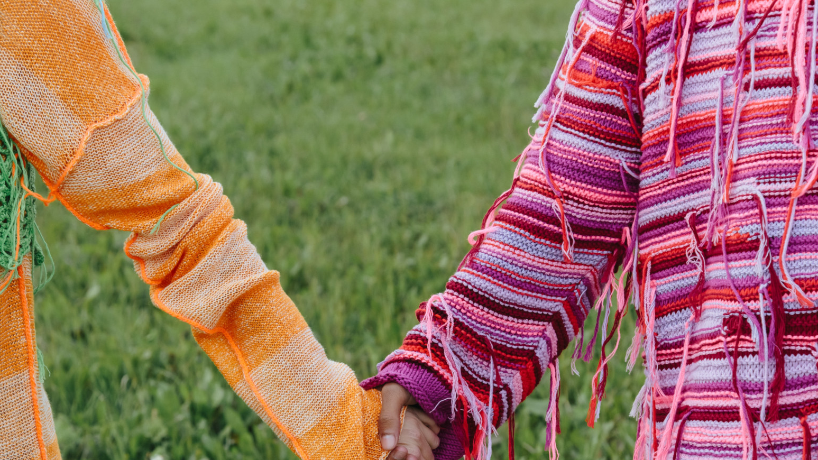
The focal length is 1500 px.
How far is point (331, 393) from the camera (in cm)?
130.5
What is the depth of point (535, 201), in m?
1.300
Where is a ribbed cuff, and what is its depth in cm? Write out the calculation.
Location: (426, 402)
Opposite edges: (395, 361), (462, 456)
Size in pixels = √((462 − 395)² + (456 − 361)²) = 116 px
Real size ≈ 10.5 cm
Distance from the camera = focal length × real size / size in pixels = 1500 × 10.5 / 116 = 135.8 cm
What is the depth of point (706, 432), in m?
1.174
